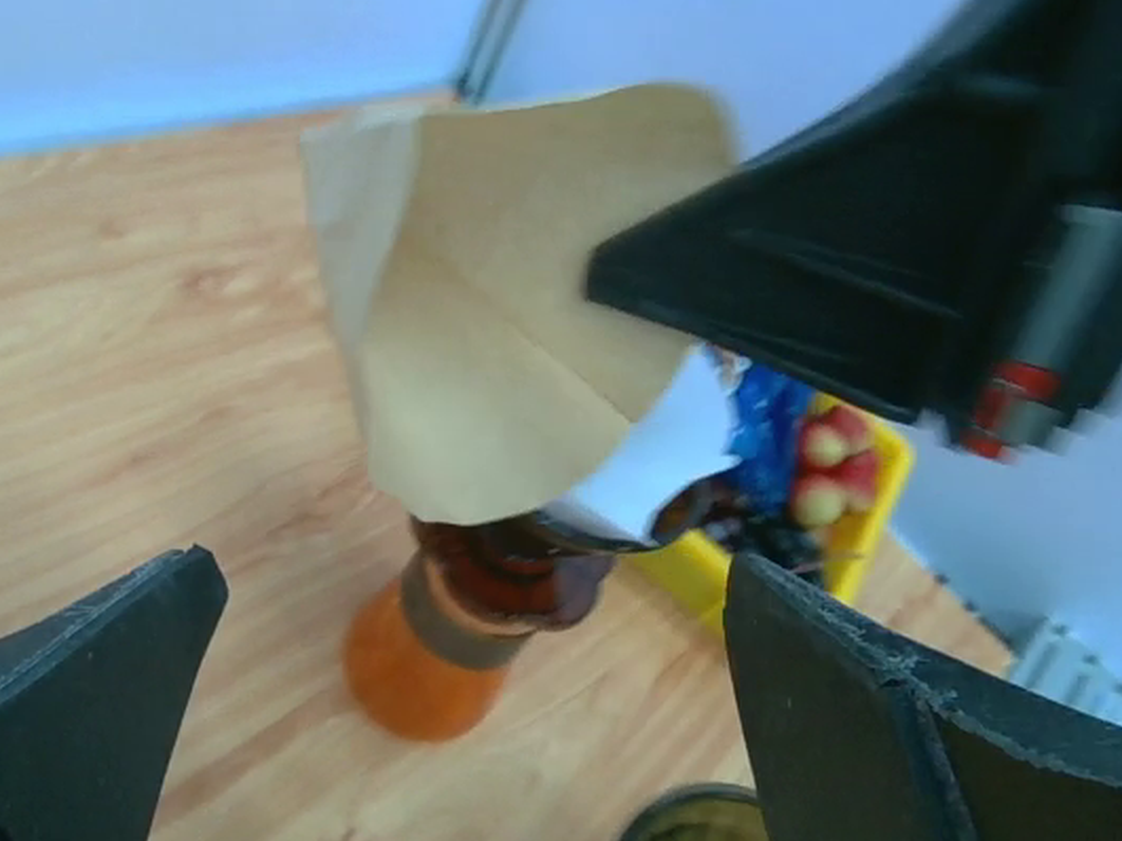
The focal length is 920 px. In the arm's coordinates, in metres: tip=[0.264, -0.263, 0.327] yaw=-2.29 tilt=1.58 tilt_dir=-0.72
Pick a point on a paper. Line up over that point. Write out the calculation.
Paper: pixel (468, 197)
Going straight down, the gripper lands: below the picture
Gap right in the picture ≈ -0.003 m
Gap up in the picture ≈ 0.085 m
Picture right, in the arm's axes = (cos(yaw), sin(yaw)) = (cos(-2.29), sin(-2.29)) = (-0.659, -0.752)
Picture up, in the arm's axes = (-sin(yaw), cos(yaw)) = (0.752, -0.659)
Move = gap right · picture right + gap up · picture up = -0.003 · (-0.659, -0.752) + 0.085 · (0.752, -0.659) = (0.066, -0.054) m
New position = tip + move = (0.264, -0.263) + (0.066, -0.054) = (0.330, -0.317) m
Length of the move = √(0.066² + (-0.054)²) = 0.085 m
Lined up to begin with (within 0.02 m)? 0.085 ≥ 0.02, so no
